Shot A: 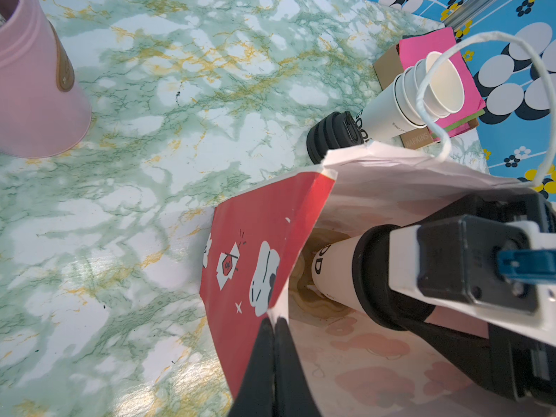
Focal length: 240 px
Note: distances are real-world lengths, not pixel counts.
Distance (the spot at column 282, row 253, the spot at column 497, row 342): 14 centimetres
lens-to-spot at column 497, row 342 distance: 14 centimetres
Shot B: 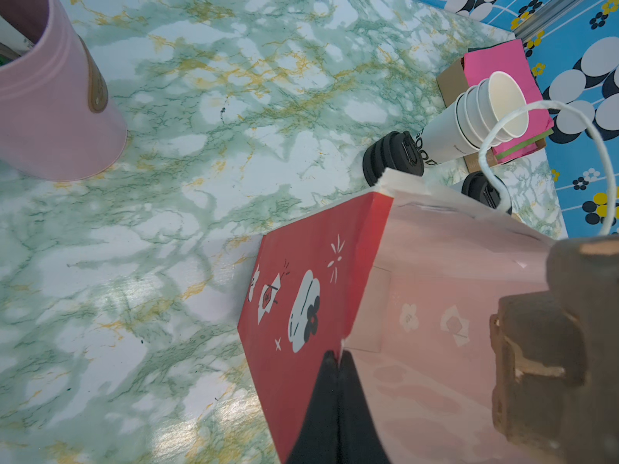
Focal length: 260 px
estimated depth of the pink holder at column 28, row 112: 19 centimetres
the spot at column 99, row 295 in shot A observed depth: 26 centimetres
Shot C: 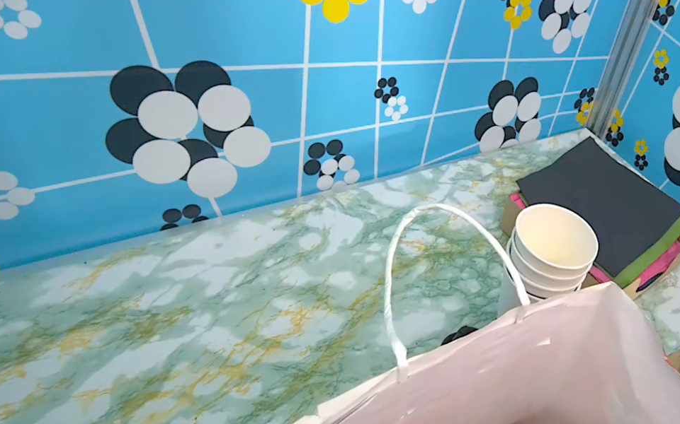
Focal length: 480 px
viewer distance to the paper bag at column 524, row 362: 28 centimetres
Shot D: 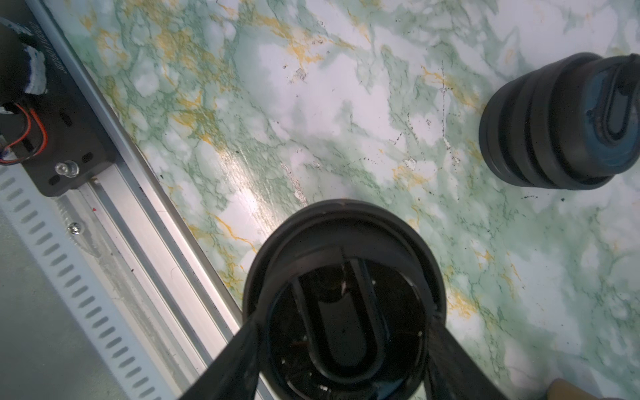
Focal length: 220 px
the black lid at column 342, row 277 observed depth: 8 centimetres
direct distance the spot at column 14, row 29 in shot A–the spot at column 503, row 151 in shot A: 97 centimetres
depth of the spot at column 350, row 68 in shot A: 49 centimetres
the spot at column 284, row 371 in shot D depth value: 9 centimetres
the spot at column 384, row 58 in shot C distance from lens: 68 centimetres
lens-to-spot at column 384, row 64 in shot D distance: 19 centimetres
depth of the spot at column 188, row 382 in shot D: 21 centimetres
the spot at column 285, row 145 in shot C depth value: 70 centimetres
